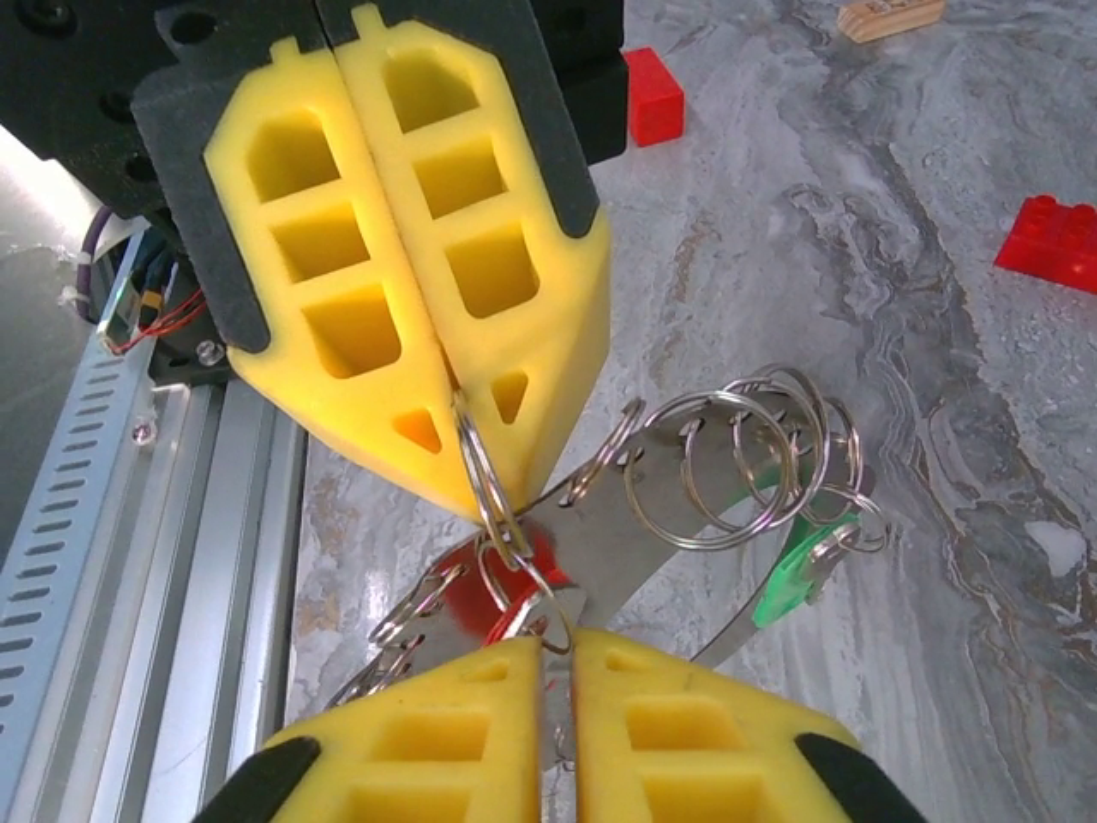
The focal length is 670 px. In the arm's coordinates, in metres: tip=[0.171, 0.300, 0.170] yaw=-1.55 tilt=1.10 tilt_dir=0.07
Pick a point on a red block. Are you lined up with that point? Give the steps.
Red block: pixel (657, 102)
Where the gripper would land if lowered vertically: (601, 810)
Error right in the image ≈ 0.053 m
Error up in the image ≈ 0.355 m
Image right, in the arm's axes = (cos(yaw), sin(yaw)) = (cos(-1.55), sin(-1.55)) = (0.021, -1.000)
Image up, in the arm's axes = (-sin(yaw), cos(yaw)) = (1.000, 0.021)
Move = error right · image right + error up · image up = 0.053 · (0.021, -1.000) + 0.355 · (1.000, 0.021) = (0.356, -0.046) m
Target = tip + move = (0.171, 0.300) + (0.356, -0.046) = (0.527, 0.254) m
Distance to move = √(0.356² + (-0.046)²) = 0.359 m
Lined up (within 0.02 m)? 0.359 ≥ 0.02, so no
